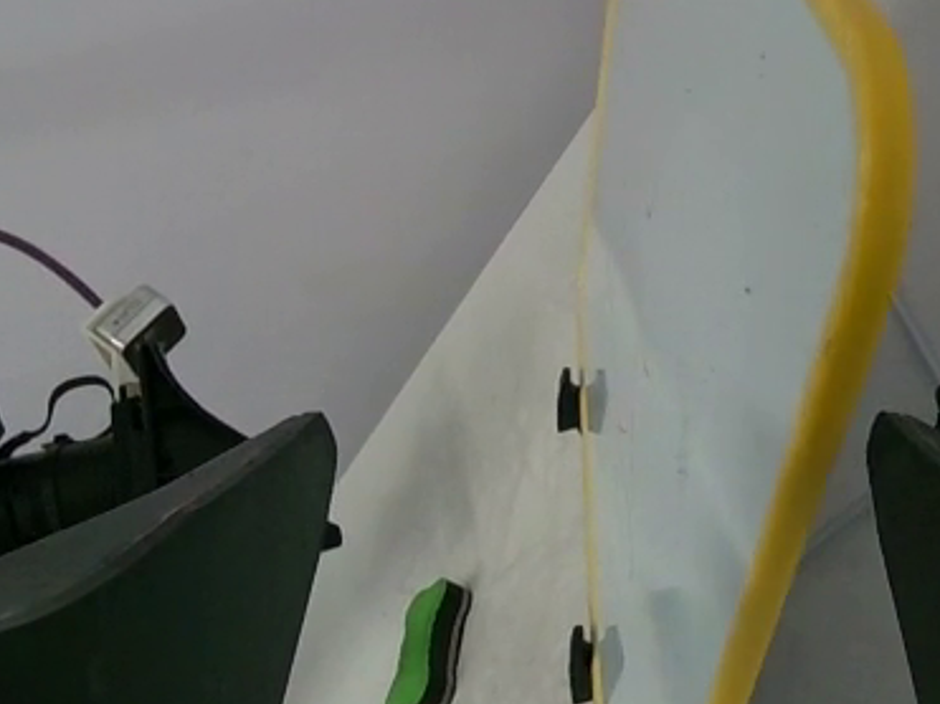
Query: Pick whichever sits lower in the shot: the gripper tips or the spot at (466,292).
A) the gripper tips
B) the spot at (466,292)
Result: A)
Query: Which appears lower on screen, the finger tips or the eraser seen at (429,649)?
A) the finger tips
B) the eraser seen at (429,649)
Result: B)
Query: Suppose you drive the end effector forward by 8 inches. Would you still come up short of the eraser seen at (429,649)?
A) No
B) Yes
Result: A)
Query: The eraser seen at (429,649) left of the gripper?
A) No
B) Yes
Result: B)
